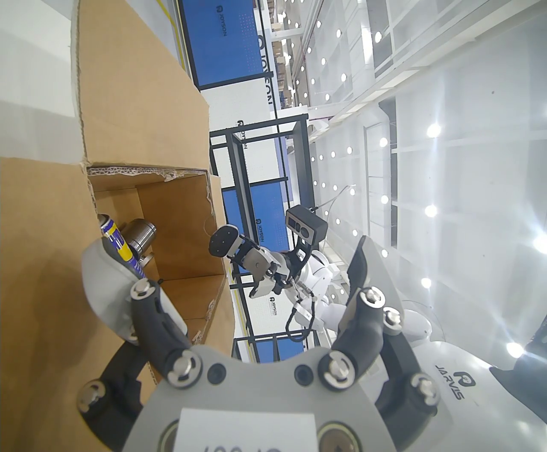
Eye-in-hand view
Seen from the camera, point x=214, y=318 lies at a depth of 32.5 cm.
Comparing point x=426, y=52 and point x=203, y=296, the more distant object is point x=426, y=52.
Point x=314, y=130 lies at roughly 610.2 cm from the camera.
Point x=446, y=372 is at a depth of 35.0 cm.
Seen from the camera, of point x=136, y=346 and point x=248, y=319 the further one is point x=248, y=319.
The distance from point x=314, y=130 to point x=446, y=372 is 672.6 cm.
